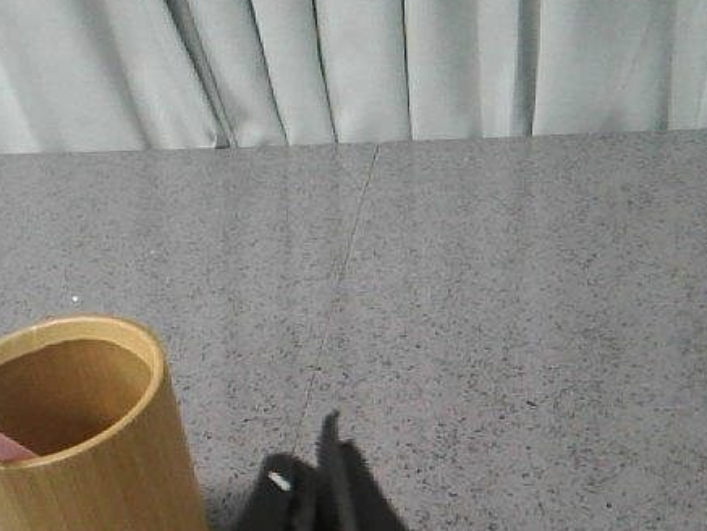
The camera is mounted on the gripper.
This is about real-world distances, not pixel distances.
How far do you reckon point (319, 267) is from point (570, 102)?
~11.4 inches.
please estimate depth for point (476, 424)
~16.7 inches.
What is the distance between the camera and point (570, 102)?
~28.1 inches.
How far is point (476, 424) away from point (10, 130)?
~24.0 inches.
How much farther away does point (10, 130) sit than point (385, 376)?
~13.5 inches.
So how far away from us is point (584, 208) in this picture?
~24.2 inches.
